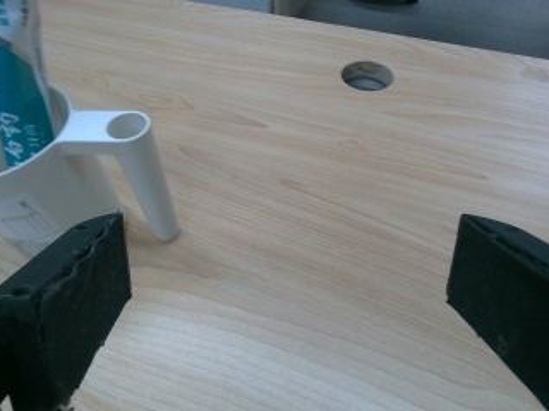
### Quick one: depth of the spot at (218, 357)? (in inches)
8.1 in

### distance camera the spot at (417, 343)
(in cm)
21.2 cm

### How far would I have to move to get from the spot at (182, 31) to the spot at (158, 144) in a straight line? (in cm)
18.7 cm

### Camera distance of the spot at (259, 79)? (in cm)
36.4 cm

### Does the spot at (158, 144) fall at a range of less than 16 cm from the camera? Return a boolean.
false

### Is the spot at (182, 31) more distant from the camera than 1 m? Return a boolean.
false

